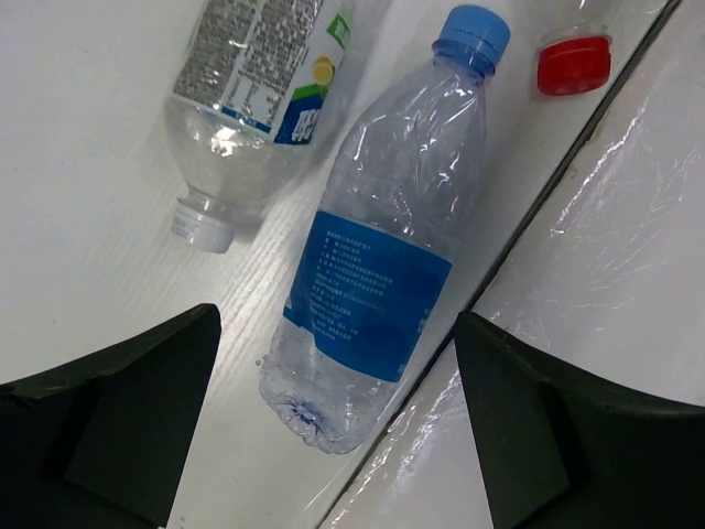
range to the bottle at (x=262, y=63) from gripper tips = 10.9 centimetres
